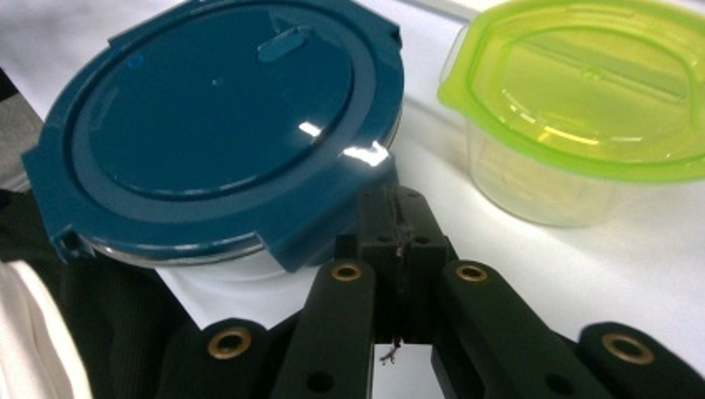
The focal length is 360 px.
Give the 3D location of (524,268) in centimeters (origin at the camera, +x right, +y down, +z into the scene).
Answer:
(7.6, 3.1, 15.9)

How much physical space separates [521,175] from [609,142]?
0.212ft

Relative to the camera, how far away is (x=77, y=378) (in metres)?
0.182

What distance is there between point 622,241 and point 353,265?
14.8 cm

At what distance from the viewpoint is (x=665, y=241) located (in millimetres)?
157

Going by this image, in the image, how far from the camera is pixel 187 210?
0.314 ft

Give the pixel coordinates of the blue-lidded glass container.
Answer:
(220, 125)

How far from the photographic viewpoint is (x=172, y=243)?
90 mm

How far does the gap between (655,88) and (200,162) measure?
159 millimetres

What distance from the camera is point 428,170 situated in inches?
7.62

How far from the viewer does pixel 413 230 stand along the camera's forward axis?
81mm

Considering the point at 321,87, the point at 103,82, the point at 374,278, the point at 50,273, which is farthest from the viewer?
the point at 50,273

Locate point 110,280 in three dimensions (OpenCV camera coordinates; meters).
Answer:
(-0.157, 0.053, 0.234)

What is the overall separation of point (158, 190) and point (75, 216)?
2.4 centimetres

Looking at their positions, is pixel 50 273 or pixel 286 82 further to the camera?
pixel 50 273

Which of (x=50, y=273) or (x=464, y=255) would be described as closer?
(x=464, y=255)

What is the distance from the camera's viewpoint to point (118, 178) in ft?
0.345

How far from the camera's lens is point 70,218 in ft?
0.322
